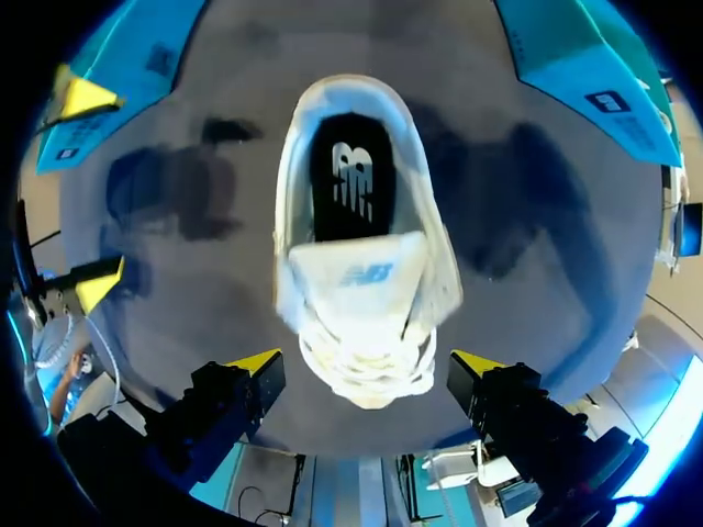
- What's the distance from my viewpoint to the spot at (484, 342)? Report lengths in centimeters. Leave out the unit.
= 26.4
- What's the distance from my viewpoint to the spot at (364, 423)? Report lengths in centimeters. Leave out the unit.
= 31.3
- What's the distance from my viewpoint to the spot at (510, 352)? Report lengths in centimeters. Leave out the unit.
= 27.6
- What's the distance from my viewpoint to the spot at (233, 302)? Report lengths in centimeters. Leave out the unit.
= 23.1
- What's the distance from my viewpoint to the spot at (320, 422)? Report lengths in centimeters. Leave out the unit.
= 31.0
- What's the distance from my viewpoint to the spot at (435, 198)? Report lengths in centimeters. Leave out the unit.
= 20.1
